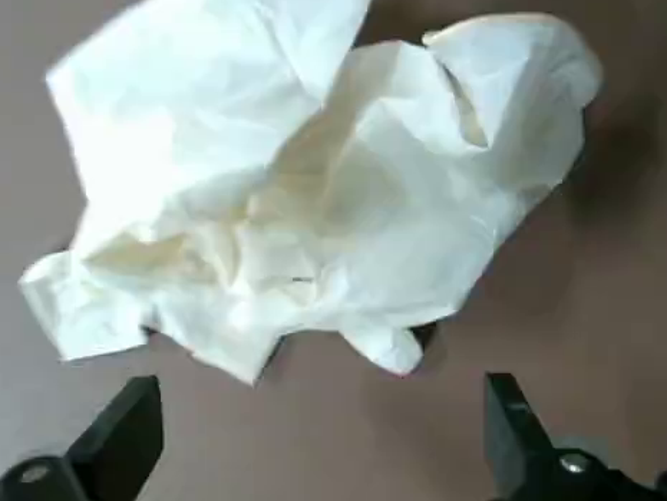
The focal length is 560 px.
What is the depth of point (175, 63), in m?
0.164
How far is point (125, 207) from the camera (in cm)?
16.4
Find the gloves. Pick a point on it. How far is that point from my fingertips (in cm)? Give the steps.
Where the fingertips would meet: pixel (327, 381), depth ≈ 15.6 cm
Gloves: pixel (313, 198), depth ≈ 17.7 cm
Forward = object depth − fingertip depth = 17.7 − 15.6 = 2.1 cm
Right of the fingertips ≈ -0.5 cm
Down from the fingertips ≈ -5.1 cm
Distance = √(forward² + right² + down²) = √(2.1² + (-0.5)² + (-5.1)²) = 5.5 cm
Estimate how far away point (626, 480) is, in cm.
10.0
